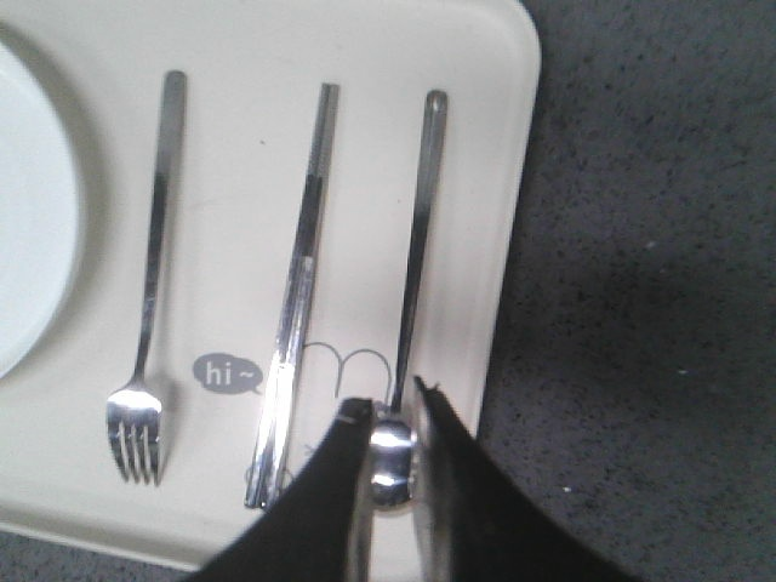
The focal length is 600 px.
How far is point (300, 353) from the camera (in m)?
0.26
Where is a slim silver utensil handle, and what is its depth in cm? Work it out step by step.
Location: (264, 478)
Endpoints: (260, 507), (337, 85)
Span in pixels = sqrt((337 - 260)^2 + (507 - 85)^2) = 429 px
Physical span: about 18.8 cm
Depth = focal length * physical span / span in pixels = 600 * 18.8 / 429 = 26.3 cm
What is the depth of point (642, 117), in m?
0.25
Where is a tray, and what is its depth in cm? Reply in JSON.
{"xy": [257, 60], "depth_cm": 26.5}
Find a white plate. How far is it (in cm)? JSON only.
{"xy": [39, 199], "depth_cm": 26.8}
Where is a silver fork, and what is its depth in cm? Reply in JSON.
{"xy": [133, 411], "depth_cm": 25.6}
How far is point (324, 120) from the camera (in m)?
0.26
